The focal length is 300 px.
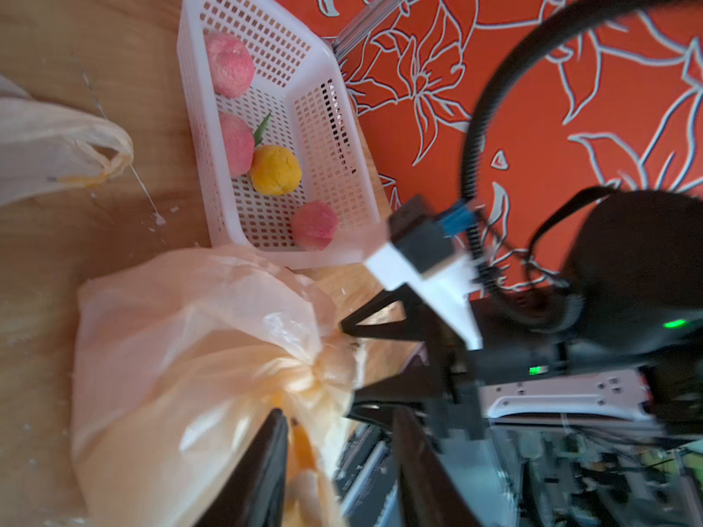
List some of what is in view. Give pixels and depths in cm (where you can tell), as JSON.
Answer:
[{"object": "yellow fruit", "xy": [275, 170], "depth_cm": 37.6}, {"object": "knot", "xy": [319, 378]}]

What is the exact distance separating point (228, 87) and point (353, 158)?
0.20 metres

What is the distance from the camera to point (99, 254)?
257 mm

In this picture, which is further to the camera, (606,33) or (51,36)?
(606,33)

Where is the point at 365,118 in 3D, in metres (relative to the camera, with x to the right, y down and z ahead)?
(0.037, -0.382, 0.820)

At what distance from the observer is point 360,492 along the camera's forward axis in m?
0.43

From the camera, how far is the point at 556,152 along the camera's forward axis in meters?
0.63

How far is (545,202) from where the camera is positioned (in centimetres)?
65.9

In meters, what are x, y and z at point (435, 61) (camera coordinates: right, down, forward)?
(0.197, -0.451, 0.701)

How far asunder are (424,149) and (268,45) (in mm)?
455

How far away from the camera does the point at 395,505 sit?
48.0 cm

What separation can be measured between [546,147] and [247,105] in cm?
60.1

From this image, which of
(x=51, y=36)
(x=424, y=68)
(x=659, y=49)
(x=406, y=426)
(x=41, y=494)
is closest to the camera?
(x=406, y=426)

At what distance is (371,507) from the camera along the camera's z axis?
436 mm

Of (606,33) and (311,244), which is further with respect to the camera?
(606,33)

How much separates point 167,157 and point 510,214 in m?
0.69

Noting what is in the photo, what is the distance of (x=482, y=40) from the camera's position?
0.65 metres

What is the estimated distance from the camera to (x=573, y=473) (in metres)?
1.15
